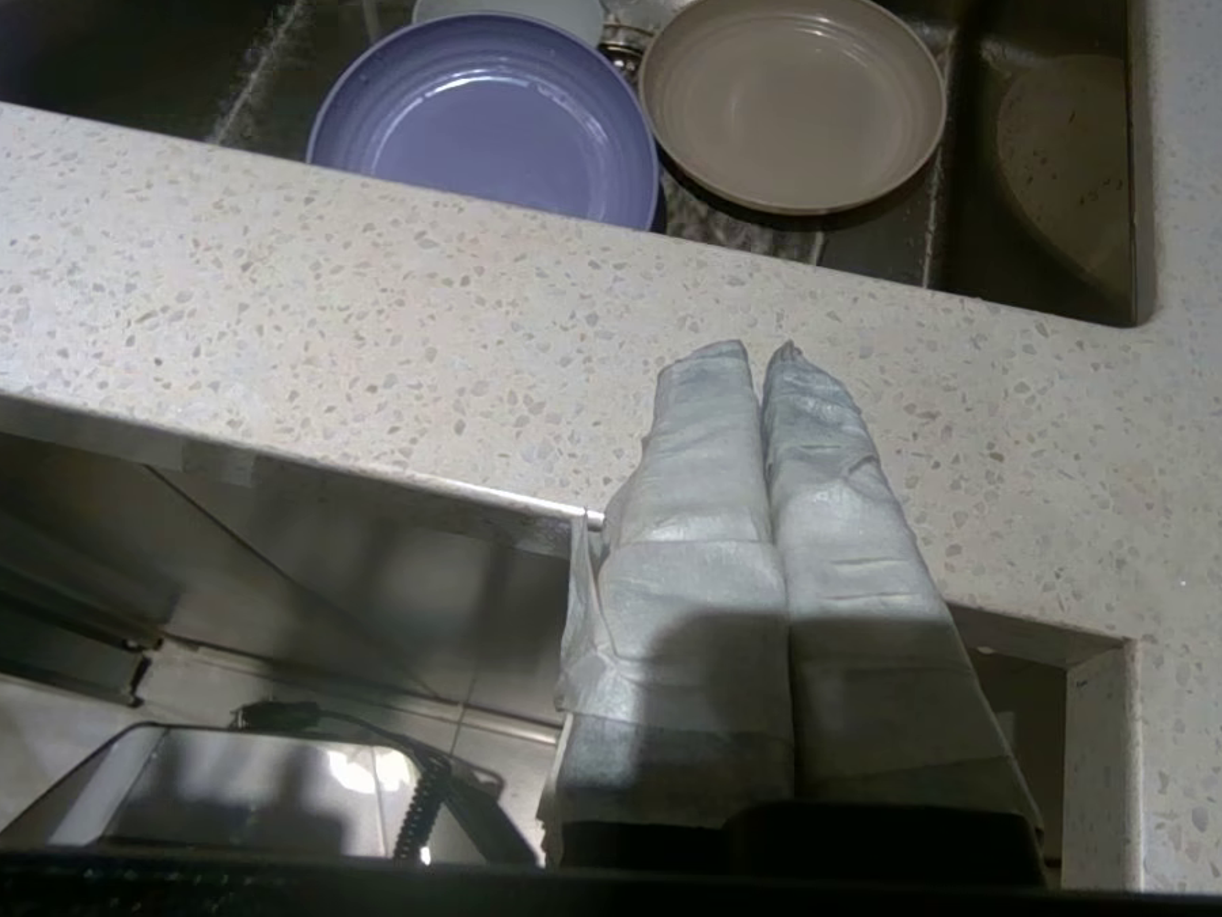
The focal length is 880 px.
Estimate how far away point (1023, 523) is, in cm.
24.3
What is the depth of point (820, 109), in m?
0.581
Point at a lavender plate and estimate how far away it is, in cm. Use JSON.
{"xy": [485, 112], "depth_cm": 51.3}
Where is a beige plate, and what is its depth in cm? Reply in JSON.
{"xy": [793, 98], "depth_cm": 58.5}
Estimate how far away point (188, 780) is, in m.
0.751
